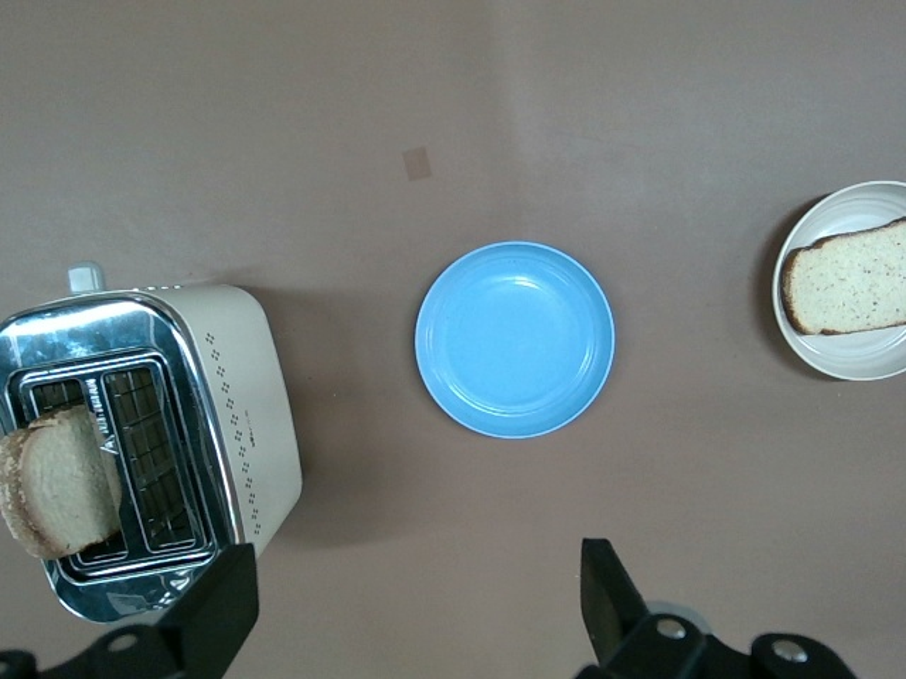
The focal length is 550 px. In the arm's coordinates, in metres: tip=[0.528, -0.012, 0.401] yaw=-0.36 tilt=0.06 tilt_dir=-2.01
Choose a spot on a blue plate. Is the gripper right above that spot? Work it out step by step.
Blue plate: at (514, 328)
Where the gripper would land: (449, 347)
Error right in the picture ≈ 0.066 m
Error up in the picture ≈ 0.017 m
Picture right, in the arm's axes = (cos(yaw), sin(yaw)) = (cos(-0.36), sin(-0.36)) = (0.936, -0.352)
Picture up, in the arm's axes = (-sin(yaw), cos(yaw)) = (0.352, 0.936)
Move = error right * picture right + error up * picture up = 0.066 * (0.936, -0.352) + 0.017 * (0.352, 0.936) = (0.068, -0.007) m
Goal = tip + move = (0.528, -0.012) + (0.068, -0.007) = (0.596, -0.019) m
Length of the move = sqrt(0.068^2 + (-0.007)^2) = 0.068 m
Lined up (within 0.02 m)? 0.068 >= 0.02, so no
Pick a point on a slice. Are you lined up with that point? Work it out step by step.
Slice: at (61, 491)
Where the gripper would land: (449, 347)
Error right in the picture ≈ -0.267 m
Error up in the picture ≈ -0.068 m
Picture right, in the arm's axes = (cos(yaw), sin(yaw)) = (cos(-0.36), sin(-0.36)) = (0.936, -0.352)
Picture up, in the arm's axes = (-sin(yaw), cos(yaw)) = (0.352, 0.936)
Move = error right * picture right + error up * picture up = -0.267 * (0.936, -0.352) + (-0.068) * (0.352, 0.936) = (-0.274, 0.030) m
Goal = tip + move = (0.528, -0.012) + (-0.274, 0.030) = (0.254, 0.018) m
Length of the move = sqrt((-0.274)^2 + 0.030^2) = 0.276 m
Lined up (within 0.02 m)? 0.276 >= 0.02, so no
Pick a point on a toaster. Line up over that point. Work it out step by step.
Toaster: at (174, 367)
Where the gripper would land: (449, 347)
Error right in the picture ≈ -0.192 m
Error up in the picture ≈ 0.015 m (as if seen from straight overhead; perspective puts the point's pixel below the landing spot)
Picture right, in the arm's axes = (cos(yaw), sin(yaw)) = (cos(-0.36), sin(-0.36)) = (0.936, -0.352)
Picture up, in the arm's axes = (-sin(yaw), cos(yaw)) = (0.352, 0.936)
Move = error right * picture right + error up * picture up = -0.192 * (0.936, -0.352) + 0.015 * (0.352, 0.936) = (-0.174, 0.082) m
Goal = tip + move = (0.528, -0.012) + (-0.174, 0.082) = (0.354, 0.070) m
Length of the move = sqrt((-0.174)^2 + 0.082^2) = 0.192 m
Lined up already (within 0.02 m)? 0.192 >= 0.02, so no
